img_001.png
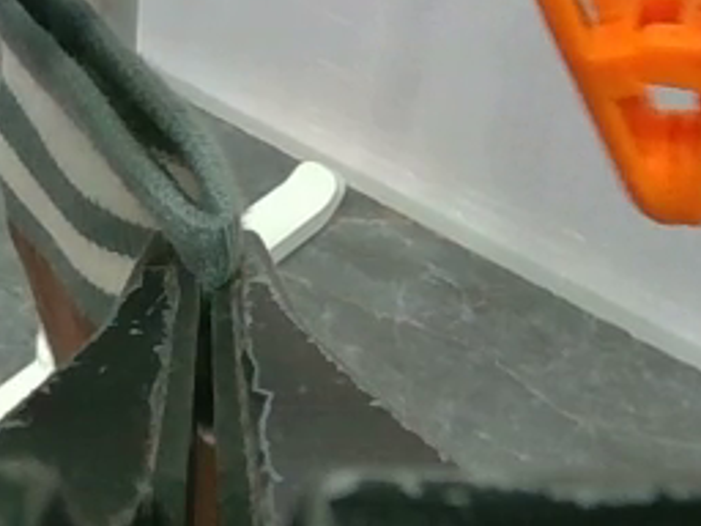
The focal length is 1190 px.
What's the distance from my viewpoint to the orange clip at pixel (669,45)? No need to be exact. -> approx. 13 cm
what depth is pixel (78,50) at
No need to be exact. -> approx. 14 cm
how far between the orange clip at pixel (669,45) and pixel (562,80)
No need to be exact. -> approx. 53 cm
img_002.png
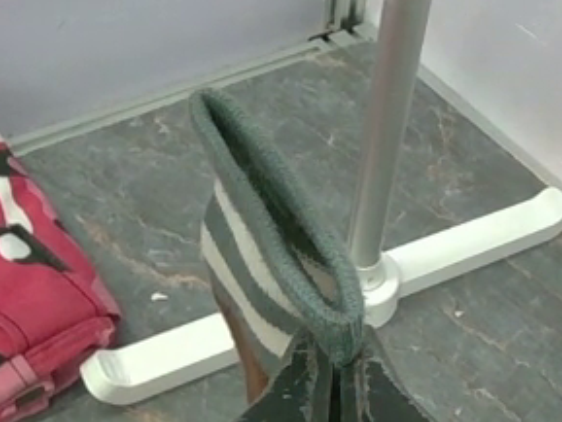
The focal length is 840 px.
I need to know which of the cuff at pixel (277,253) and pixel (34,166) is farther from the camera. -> pixel (34,166)
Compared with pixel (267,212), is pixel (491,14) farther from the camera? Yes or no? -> yes
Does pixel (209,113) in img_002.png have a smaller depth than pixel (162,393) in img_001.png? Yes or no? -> no
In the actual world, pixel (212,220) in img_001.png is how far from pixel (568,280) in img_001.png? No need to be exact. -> approx. 58 cm
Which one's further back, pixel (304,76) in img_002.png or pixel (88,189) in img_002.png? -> pixel (304,76) in img_002.png
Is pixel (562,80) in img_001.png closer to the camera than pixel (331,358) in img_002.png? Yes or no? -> no
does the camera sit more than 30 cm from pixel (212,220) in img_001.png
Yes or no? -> no
